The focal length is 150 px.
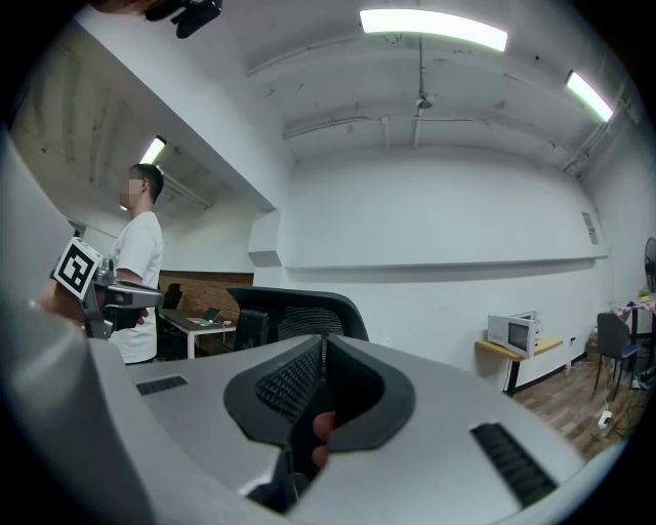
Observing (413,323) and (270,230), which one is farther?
(270,230)

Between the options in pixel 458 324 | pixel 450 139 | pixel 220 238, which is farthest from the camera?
pixel 220 238

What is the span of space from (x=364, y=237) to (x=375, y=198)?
0.499 m

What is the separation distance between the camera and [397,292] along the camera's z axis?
145.2 cm

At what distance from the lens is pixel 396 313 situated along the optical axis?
55.28 inches

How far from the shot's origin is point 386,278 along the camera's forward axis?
1.515 meters

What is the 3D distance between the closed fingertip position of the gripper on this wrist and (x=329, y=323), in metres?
0.175

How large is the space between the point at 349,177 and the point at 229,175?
4.504 ft

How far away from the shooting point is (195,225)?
275.4cm

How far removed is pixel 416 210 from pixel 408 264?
1.970 ft

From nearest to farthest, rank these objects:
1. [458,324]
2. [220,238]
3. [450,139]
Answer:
[458,324] < [450,139] < [220,238]

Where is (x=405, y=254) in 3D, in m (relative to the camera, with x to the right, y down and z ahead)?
(0.748, -0.057, 1.404)

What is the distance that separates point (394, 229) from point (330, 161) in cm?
136.9

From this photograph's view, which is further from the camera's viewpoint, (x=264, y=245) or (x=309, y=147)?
(x=309, y=147)

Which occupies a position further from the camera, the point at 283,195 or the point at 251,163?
the point at 283,195

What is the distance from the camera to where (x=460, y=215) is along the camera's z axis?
4.348 feet

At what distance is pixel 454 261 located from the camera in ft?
4.097

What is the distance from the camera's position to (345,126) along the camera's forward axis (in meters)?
1.617

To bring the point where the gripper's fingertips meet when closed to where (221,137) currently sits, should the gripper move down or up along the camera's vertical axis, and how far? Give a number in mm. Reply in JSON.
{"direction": "up", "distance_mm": 1094}

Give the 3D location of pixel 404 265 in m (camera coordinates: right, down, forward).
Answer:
(0.736, 0.042, 1.403)

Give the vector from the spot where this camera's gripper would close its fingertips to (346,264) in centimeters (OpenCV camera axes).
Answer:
(19.8, -1.9, 143.6)

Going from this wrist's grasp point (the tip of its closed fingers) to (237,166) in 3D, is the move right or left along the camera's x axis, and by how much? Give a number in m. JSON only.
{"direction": "left", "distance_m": 0.819}

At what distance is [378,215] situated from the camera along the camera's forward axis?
1581 mm

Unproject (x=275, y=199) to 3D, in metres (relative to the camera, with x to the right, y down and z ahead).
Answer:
(-0.642, -0.747, 1.761)

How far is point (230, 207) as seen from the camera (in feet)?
8.117

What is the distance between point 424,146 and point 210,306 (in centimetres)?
413.8

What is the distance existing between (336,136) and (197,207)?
345.6 centimetres
